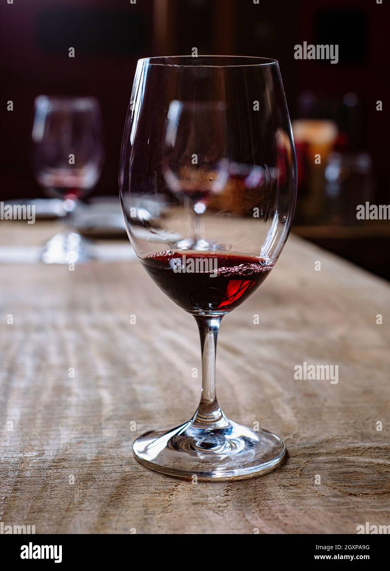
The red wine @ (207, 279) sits 48.9 cm from the camera.
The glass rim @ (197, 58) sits 46.9 cm from the camera.
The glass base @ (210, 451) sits 49.0 cm from the camera.
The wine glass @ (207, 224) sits 48.8 cm from the camera.
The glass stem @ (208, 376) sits 49.8 cm from the camera.
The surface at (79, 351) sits 65.2 cm from the camera.
